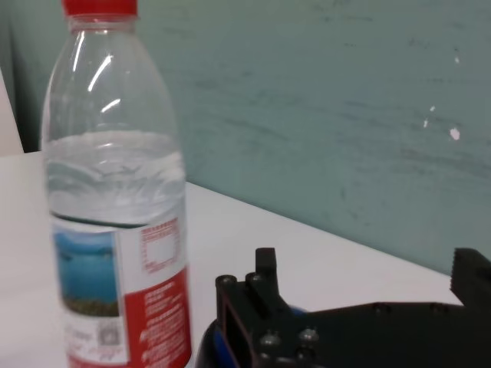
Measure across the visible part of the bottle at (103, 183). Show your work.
Physical span: about 6.2 cm
Edge pixels: (45, 186), (185, 181)
Span in pixels = sqrt((185 - 45)^2 + (186 - 181)^2) = 140 px
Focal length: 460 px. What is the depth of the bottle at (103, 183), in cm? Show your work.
Depth = focal length * physical span / span in pixels = 460 * 6.2 / 140 = 20.4 cm
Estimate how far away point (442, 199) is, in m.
0.404
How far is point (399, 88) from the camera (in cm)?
41.1
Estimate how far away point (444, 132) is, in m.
0.390
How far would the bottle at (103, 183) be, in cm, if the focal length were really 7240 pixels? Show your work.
Depth = focal length * physical span / span in pixels = 7240 * 6.2 / 140 = 320.6 cm
